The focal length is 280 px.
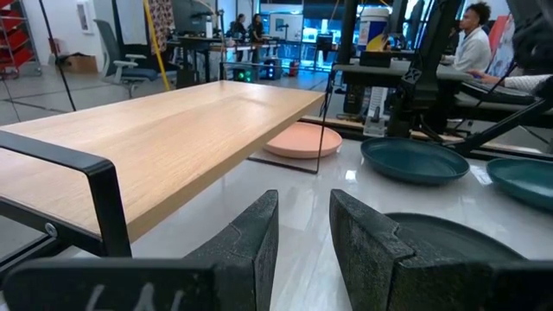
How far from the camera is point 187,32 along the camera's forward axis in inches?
145.29

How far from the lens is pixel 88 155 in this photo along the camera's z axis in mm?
125

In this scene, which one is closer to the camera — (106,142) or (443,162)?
(106,142)

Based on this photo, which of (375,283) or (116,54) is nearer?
(375,283)

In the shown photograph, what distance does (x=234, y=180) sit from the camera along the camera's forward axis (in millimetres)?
484

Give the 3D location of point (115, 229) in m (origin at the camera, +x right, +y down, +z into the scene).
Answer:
(-0.076, 0.033, 0.129)

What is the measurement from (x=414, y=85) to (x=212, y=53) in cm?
386.9

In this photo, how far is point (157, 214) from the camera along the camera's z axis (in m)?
0.157

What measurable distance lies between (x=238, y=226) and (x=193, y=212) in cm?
34.1

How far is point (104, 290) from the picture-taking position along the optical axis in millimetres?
35

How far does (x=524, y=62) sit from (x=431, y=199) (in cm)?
23.5

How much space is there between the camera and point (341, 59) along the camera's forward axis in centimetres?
102.2

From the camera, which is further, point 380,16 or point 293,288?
point 380,16

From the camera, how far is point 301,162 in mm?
563

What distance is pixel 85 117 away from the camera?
27.7cm

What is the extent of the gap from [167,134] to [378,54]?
0.930 meters

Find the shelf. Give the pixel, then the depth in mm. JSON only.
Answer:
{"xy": [173, 130], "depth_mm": 265}

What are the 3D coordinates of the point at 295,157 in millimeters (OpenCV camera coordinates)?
(33, -2, 580)
